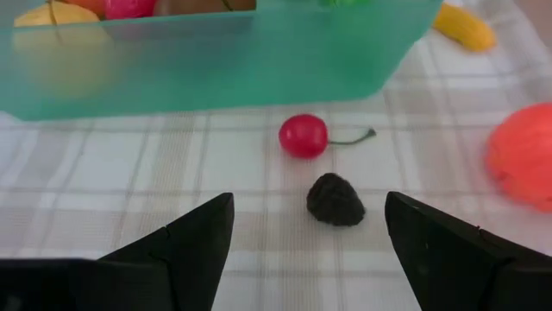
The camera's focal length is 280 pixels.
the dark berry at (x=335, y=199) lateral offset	right 1.7 centimetres
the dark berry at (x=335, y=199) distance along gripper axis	2.0 centimetres
